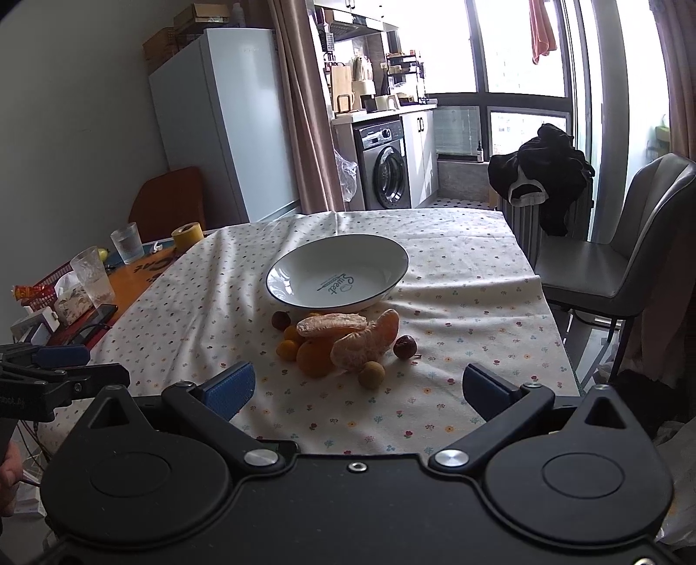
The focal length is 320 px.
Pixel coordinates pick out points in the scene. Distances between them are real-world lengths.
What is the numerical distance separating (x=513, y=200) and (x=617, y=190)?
465mm

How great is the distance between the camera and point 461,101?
245.8 centimetres

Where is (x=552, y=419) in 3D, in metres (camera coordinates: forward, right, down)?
(0.074, 0.055, 0.038)

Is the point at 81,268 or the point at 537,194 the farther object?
the point at 537,194

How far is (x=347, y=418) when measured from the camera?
0.942 ft

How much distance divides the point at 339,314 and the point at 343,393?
3.35 inches

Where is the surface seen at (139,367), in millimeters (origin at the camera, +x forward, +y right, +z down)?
(378, -311, 115)

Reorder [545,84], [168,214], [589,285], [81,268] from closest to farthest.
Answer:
[81,268] < [589,285] < [168,214] < [545,84]

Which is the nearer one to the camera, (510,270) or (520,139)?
(510,270)

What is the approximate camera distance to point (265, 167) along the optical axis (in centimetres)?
127.2

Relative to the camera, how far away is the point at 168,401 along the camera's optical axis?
75 millimetres

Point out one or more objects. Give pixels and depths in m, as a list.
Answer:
- longan [371,374]: 0.307 m
- white bowl [339,272]: 0.508 m
- yellow tape roll [188,235]: 0.717 m
- grey chair [618,261]: 0.922 m

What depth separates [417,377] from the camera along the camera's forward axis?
318mm

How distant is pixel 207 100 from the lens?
1007 millimetres

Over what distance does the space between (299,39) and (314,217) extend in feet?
3.443

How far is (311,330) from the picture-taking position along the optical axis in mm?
326

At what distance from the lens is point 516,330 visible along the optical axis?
0.347 meters

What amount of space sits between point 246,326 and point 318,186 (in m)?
1.171
